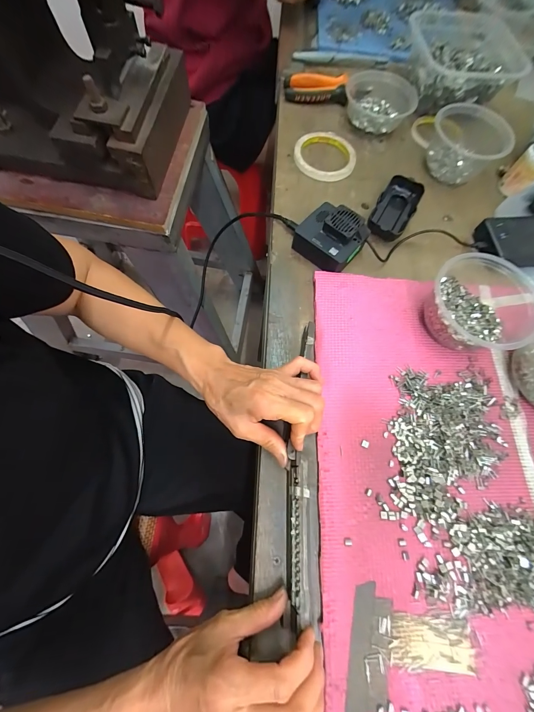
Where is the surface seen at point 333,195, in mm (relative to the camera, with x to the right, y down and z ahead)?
(101, -246, 448)

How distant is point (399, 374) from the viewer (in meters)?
0.340

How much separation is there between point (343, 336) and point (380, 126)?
376 millimetres

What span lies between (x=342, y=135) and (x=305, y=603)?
630 millimetres

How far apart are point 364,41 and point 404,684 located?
0.939 m

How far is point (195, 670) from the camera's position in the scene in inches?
8.54

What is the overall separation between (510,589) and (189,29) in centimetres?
102.4

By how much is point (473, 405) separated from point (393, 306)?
0.145 metres

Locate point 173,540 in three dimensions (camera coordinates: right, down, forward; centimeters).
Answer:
(-20.0, 39.3, 62.3)

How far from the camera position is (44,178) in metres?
0.447

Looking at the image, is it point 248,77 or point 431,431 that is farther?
point 248,77

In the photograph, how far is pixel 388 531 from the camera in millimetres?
285

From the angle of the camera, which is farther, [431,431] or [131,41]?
[131,41]

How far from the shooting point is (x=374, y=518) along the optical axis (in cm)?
28.9

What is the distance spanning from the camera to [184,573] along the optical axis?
0.829 metres

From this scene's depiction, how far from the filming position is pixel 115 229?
1.523 ft

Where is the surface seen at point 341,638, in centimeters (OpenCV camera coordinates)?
(6.5, 24.7, 25.6)

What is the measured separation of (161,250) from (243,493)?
42.5cm

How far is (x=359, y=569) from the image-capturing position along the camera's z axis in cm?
27.4

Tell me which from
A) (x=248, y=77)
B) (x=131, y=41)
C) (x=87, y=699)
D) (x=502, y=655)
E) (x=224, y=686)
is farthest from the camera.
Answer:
(x=248, y=77)

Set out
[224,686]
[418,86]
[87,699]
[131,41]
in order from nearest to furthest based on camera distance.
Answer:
[224,686], [87,699], [131,41], [418,86]

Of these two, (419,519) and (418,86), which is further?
(418,86)

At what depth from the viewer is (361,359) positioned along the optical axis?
34.7 cm
